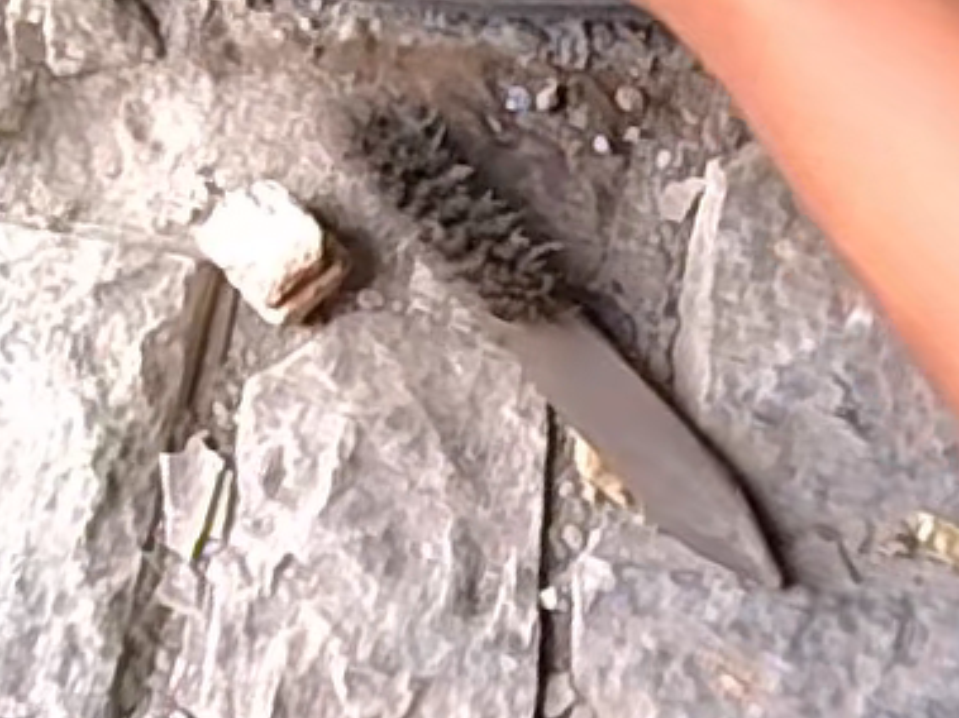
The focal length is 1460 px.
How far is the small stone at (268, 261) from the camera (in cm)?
55.5
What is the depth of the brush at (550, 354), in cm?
53.2
